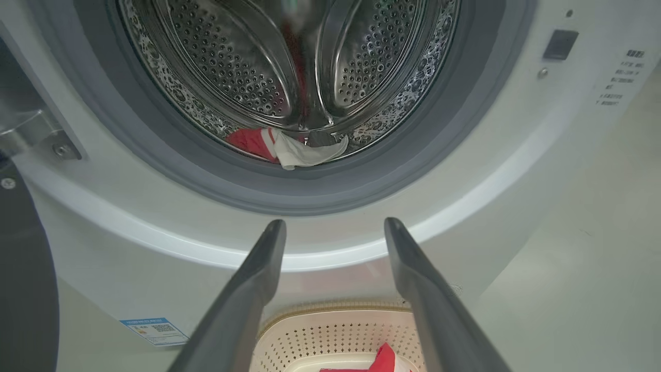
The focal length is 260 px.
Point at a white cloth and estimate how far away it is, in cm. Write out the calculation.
Location: (295, 154)
Edges: (267, 147), (338, 155)
Span in pixels = sqrt((338 - 267)^2 + (155 - 147)^2) = 71 px
Real span ≈ 7.8 cm
Depth = focal length * real span / span in pixels = 260 * 7.8 / 71 = 28.6 cm
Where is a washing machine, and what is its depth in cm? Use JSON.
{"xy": [471, 92], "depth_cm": 19.1}
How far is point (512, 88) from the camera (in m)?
0.194
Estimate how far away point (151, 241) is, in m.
0.241
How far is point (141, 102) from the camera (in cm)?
19.0
